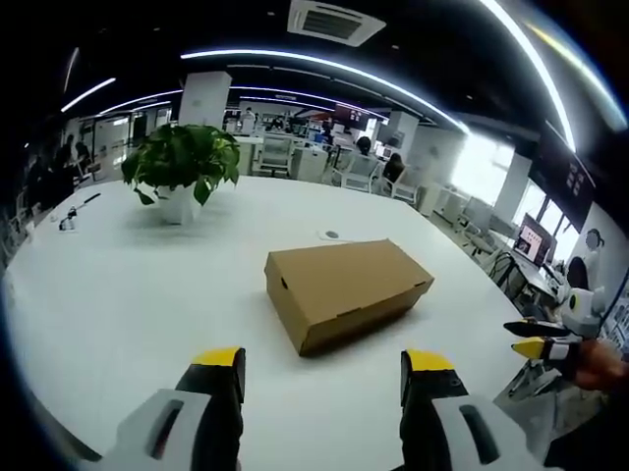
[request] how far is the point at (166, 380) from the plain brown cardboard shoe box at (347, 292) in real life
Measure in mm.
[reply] 303 mm.
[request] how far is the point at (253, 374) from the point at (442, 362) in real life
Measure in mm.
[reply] 254 mm.
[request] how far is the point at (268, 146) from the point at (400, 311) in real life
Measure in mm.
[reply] 3097 mm.
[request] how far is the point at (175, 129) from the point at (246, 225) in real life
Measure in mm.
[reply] 351 mm.
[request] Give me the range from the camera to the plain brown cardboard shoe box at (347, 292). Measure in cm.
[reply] 29.9 cm.
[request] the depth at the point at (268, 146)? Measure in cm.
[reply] 274.3 cm.
